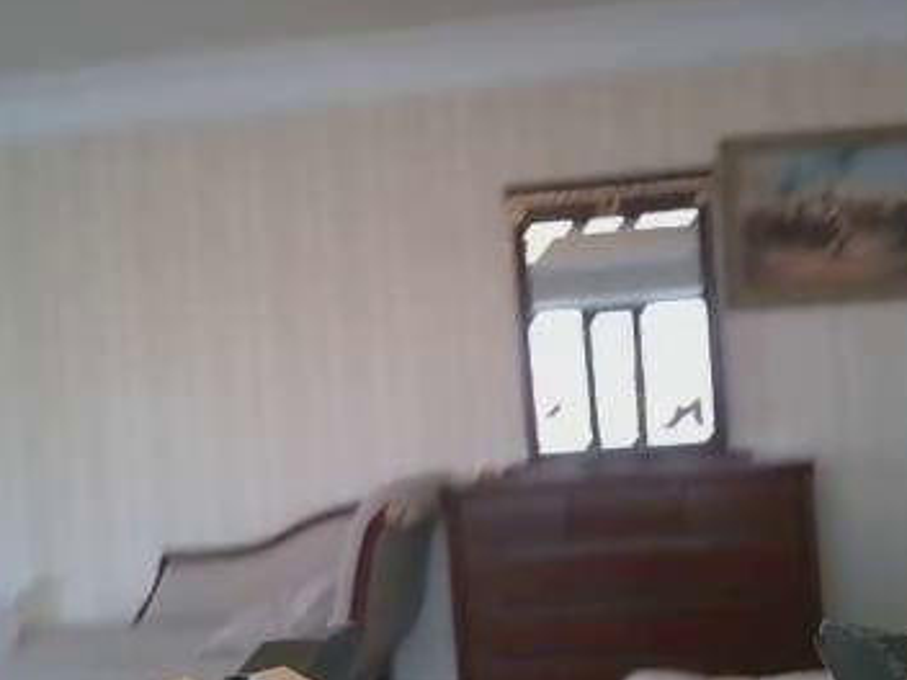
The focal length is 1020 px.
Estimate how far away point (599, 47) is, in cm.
364.3
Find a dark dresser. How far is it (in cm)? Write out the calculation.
Location: (635, 578)
Endpoints: (453, 592), (818, 566)
Size in pixels = √((818 - 453)² + (592 - 566)²) = 366 px
Real size ≈ 114.2 cm
Depth = focal length × real size / size in pixels = 1020 × 114.2 / 366 = 318.3 cm
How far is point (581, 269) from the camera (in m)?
3.627
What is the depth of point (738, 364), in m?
3.600
